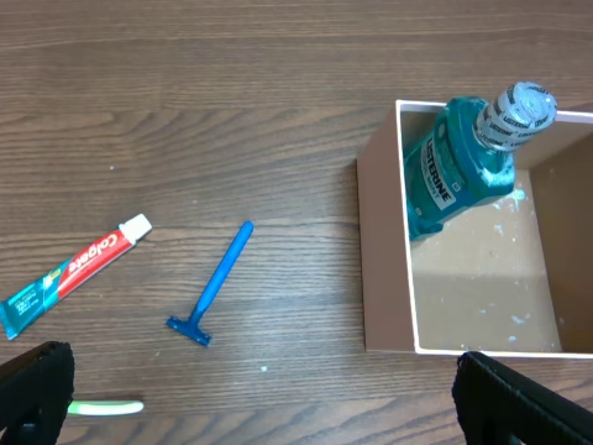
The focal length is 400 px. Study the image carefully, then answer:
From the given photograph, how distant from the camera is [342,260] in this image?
0.380 meters

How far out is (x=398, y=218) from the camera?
29.6cm

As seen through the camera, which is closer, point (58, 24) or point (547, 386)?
point (547, 386)

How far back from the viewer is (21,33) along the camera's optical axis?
0.399 meters

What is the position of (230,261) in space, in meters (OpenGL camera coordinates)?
(-0.058, -0.034, -0.349)

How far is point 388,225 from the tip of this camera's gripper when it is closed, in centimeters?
23.5

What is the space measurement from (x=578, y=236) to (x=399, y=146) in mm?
199

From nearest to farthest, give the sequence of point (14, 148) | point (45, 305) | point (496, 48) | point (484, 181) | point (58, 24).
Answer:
point (484, 181) → point (45, 305) → point (14, 148) → point (58, 24) → point (496, 48)

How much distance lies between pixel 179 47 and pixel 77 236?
227mm

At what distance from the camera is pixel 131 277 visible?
34.5cm

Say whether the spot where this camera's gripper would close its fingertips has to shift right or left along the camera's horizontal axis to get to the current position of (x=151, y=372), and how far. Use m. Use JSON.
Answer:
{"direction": "left", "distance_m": 0.112}

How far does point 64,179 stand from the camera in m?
0.360

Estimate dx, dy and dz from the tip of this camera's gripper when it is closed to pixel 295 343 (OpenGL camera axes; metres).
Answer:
(0.008, -0.071, -0.256)

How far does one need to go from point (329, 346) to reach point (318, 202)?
0.134 metres

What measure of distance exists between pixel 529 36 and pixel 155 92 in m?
0.437

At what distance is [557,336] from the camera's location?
0.391m

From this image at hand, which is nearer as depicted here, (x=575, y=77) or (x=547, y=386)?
(x=547, y=386)

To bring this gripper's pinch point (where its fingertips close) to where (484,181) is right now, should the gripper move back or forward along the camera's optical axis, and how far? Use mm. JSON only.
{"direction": "forward", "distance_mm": 177}

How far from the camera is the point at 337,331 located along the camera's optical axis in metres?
0.360

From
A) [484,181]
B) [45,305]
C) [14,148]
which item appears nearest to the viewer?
[484,181]

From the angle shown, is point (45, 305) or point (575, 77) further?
point (575, 77)

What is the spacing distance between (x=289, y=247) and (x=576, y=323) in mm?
264

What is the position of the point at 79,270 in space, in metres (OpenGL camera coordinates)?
(-0.183, -0.040, -0.323)

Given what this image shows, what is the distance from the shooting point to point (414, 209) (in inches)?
13.49

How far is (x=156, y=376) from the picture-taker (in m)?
0.325

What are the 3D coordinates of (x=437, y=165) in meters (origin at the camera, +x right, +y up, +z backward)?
(0.101, 0.041, -0.297)

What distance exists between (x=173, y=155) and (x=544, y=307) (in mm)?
383
